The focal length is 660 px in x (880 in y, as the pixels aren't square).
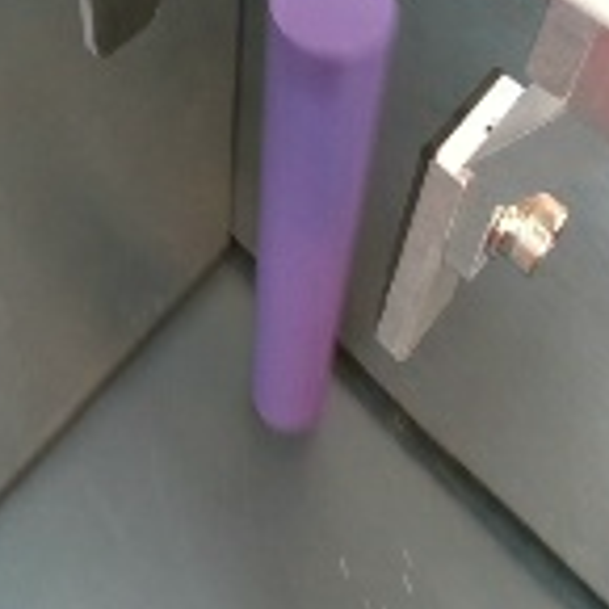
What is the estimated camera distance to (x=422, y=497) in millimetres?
278

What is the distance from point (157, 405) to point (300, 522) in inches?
2.80

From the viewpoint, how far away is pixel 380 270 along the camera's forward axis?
0.936ft

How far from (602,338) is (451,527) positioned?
78 millimetres

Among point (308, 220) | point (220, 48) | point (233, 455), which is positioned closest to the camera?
point (308, 220)

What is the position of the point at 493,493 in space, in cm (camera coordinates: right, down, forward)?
(7.2, 5.5, 27.0)

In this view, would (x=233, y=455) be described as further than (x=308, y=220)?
Yes

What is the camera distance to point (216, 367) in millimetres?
293

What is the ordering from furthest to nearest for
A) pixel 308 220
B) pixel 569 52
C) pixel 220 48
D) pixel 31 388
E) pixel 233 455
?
pixel 220 48
pixel 233 455
pixel 31 388
pixel 308 220
pixel 569 52

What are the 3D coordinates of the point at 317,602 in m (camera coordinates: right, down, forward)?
(0.004, 0.085, 0.255)

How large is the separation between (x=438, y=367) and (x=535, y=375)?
1.39 inches

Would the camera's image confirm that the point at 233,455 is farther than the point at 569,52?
Yes

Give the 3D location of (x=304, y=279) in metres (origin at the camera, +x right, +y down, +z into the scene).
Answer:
(-0.001, -0.006, 0.216)

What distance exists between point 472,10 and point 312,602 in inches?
7.27

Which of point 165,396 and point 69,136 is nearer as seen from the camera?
point 69,136

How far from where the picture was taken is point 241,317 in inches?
12.05

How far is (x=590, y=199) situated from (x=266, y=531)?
15.3 centimetres

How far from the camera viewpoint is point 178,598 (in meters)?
0.248

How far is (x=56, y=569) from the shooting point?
24.6 cm

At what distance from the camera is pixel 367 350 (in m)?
0.288

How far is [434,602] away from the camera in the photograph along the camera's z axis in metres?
0.261

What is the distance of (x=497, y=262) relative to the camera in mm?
269

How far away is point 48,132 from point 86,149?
0.055 ft
